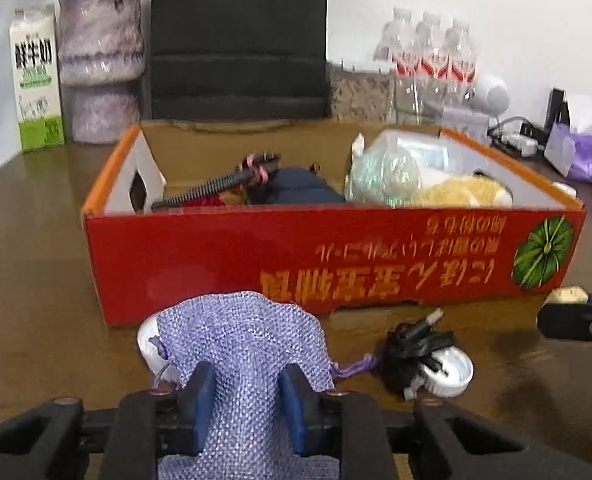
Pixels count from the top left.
### Work out which of the red cardboard box @ column 311, row 255 and the purple woven drawstring pouch @ column 242, row 337 is closer to the camera.
That's the purple woven drawstring pouch.

### Work out which of the white round lid @ column 451, row 371 and the point at column 264, row 455 is closer to the camera.
That's the point at column 264, row 455.

### Work out which of the point at column 196, row 127 and the point at column 335, row 414 is closer to the camera.
That's the point at column 335, row 414.

### Work out which of the point at column 530, row 19 and the point at column 117, row 283 is closer to the camera.
That's the point at column 117, row 283.

### Looking at this photo, what's the depth of the point at column 463, row 93?
Approximately 28.7 in.

### I want to know how far the point at column 468, row 72 is from the camera.
28.2 in.

